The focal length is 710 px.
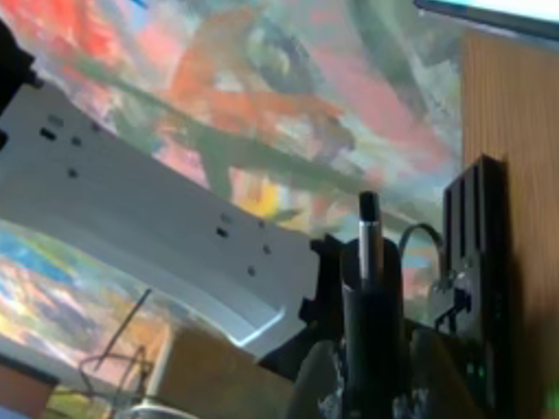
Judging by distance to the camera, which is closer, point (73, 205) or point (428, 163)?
point (73, 205)

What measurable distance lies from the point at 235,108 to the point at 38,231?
2.574 feet

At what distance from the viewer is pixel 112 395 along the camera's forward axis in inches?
69.17

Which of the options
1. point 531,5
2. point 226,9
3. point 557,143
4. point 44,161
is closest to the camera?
point 531,5

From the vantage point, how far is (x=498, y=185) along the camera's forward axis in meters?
0.585

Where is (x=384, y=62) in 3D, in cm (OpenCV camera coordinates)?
(15.4, -21.3, 101.0)

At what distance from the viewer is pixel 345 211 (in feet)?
4.218

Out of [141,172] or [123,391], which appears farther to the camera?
[123,391]

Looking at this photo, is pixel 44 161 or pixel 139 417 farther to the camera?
pixel 139 417

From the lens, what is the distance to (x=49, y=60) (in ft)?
3.710

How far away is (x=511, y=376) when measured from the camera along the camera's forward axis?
1.571 ft

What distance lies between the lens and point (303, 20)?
0.979m

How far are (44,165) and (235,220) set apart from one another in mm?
106

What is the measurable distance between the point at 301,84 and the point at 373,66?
0.119 m

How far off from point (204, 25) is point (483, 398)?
714mm

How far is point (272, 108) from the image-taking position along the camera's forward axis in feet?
3.691

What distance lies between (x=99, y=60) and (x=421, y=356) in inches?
43.06

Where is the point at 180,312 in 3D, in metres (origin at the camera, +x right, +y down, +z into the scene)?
(-0.218, 0.230, 1.689)

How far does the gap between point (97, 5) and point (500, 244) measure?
71.8 cm

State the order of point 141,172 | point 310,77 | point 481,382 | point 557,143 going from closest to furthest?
point 141,172 < point 481,382 < point 557,143 < point 310,77

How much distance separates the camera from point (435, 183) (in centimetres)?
118.3

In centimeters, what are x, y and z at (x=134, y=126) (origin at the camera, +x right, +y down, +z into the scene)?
(-23.9, -14.2, 121.8)

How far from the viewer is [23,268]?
1.687 meters
